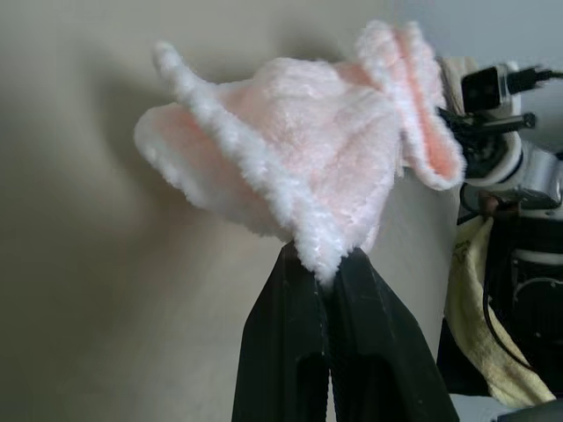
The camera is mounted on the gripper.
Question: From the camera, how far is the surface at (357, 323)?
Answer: About 6.3 centimetres

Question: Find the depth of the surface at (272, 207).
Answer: About 7.8 centimetres

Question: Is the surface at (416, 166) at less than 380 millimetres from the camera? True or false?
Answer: True

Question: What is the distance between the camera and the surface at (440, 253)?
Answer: About 41.4 centimetres

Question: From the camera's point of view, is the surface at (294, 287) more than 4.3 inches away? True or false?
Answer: False

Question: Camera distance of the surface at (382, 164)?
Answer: About 11.0 centimetres

